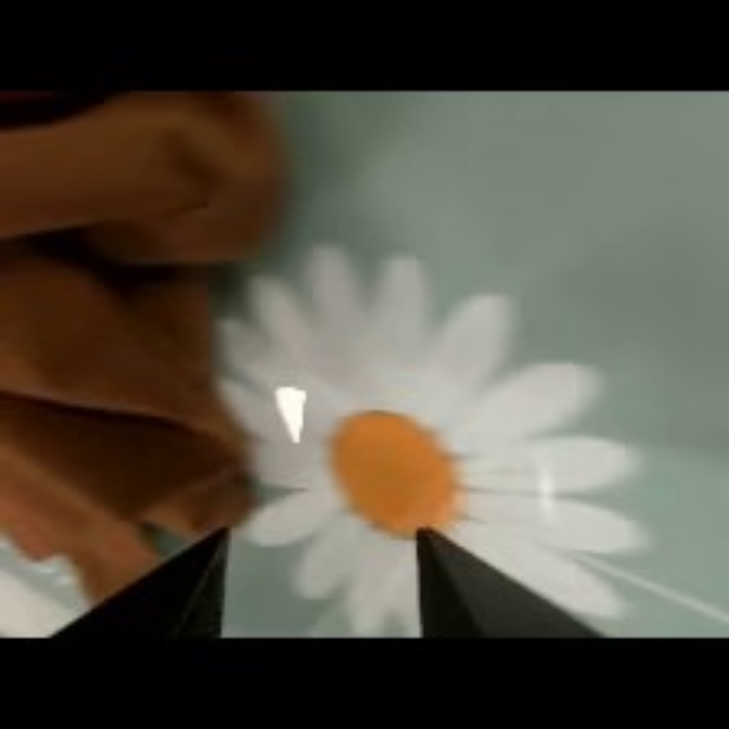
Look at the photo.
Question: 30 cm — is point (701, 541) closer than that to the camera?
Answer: Yep.

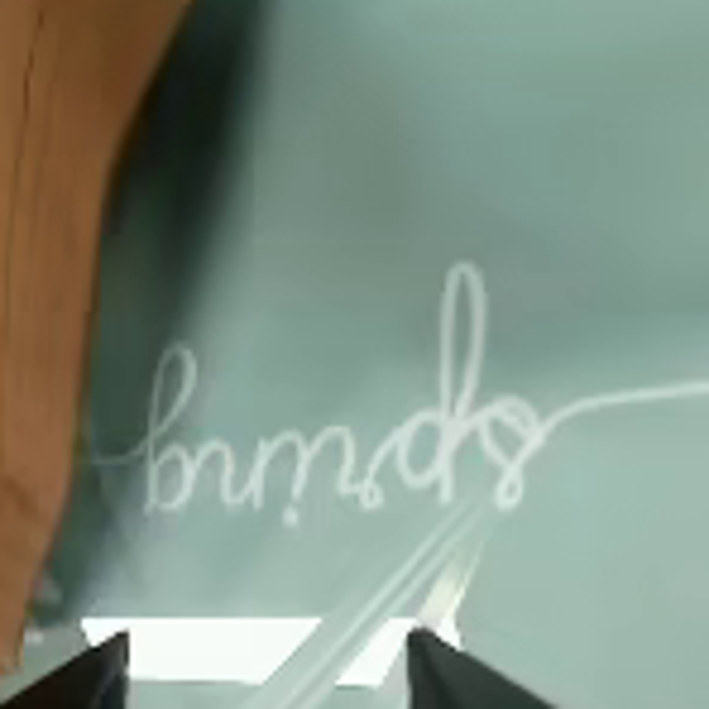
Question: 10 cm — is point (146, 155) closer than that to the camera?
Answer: Nope.

